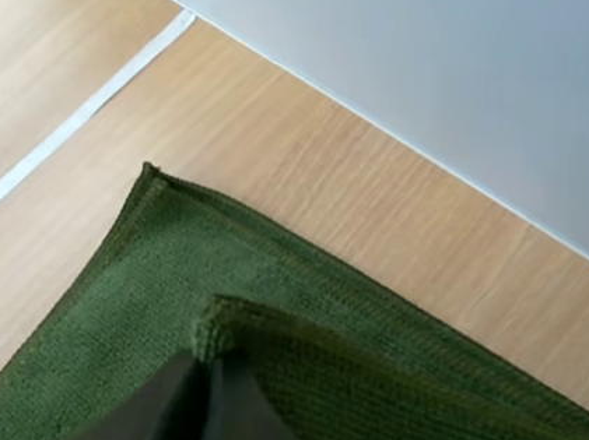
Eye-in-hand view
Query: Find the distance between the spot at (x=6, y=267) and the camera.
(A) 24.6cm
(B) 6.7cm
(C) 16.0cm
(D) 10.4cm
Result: (A) 24.6cm
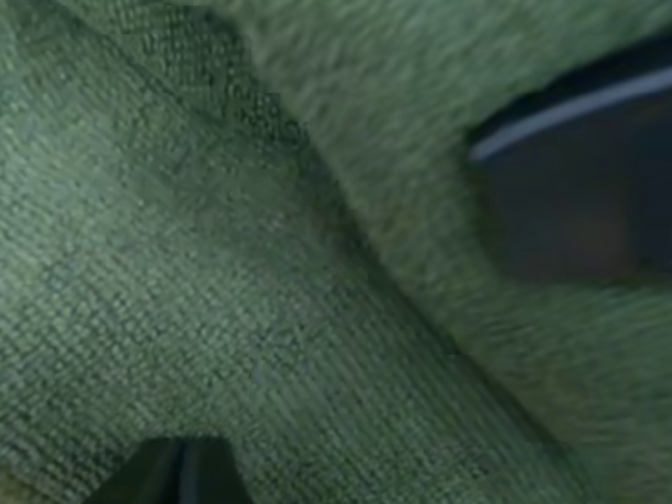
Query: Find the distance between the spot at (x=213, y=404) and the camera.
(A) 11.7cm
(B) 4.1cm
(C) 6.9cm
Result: (A) 11.7cm
